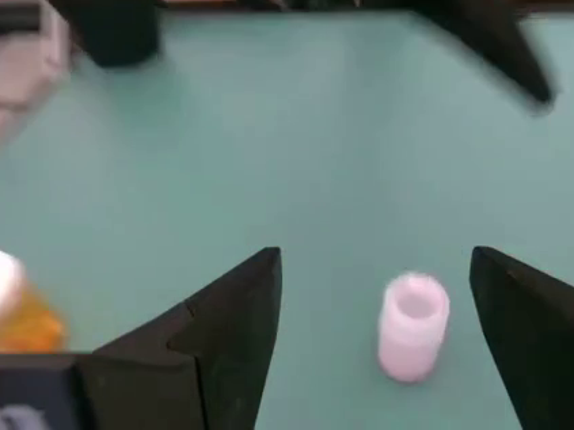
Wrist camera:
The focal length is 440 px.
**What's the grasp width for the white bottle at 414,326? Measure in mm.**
33 mm wide.

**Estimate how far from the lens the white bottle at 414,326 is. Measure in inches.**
It's roughly 7.9 in from the lens.

